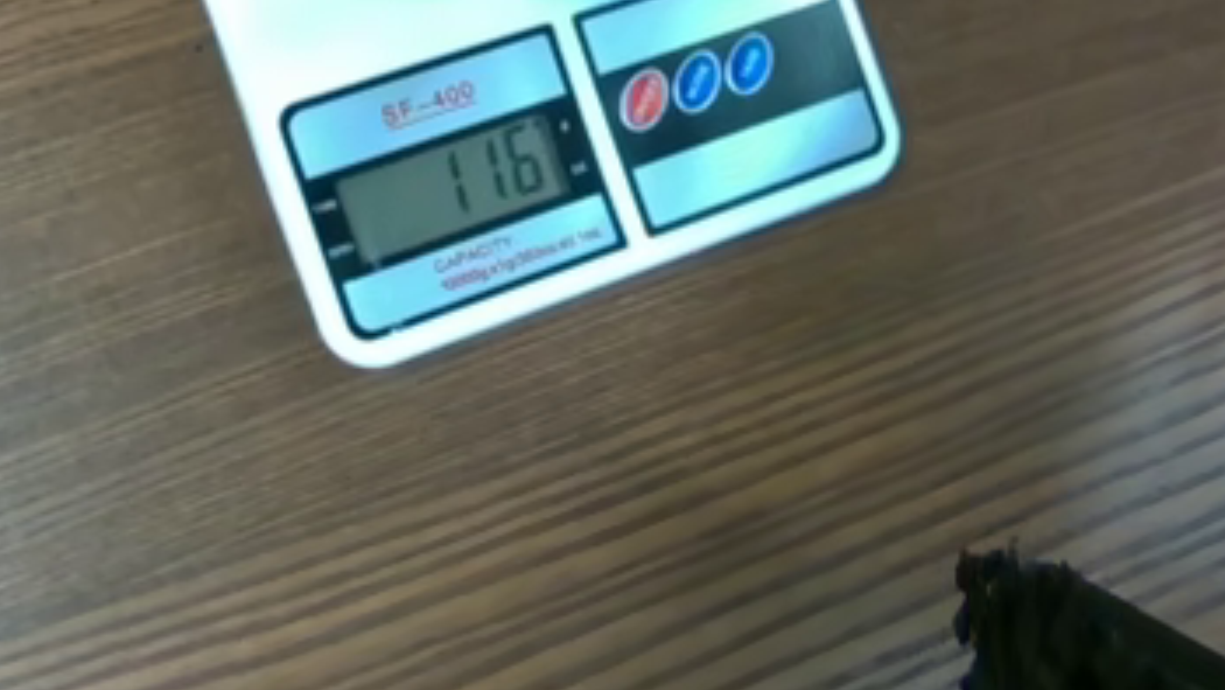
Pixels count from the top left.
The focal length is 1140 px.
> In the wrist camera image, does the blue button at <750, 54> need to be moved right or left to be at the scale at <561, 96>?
left
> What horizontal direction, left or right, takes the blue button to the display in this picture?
left
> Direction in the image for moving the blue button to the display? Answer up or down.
down
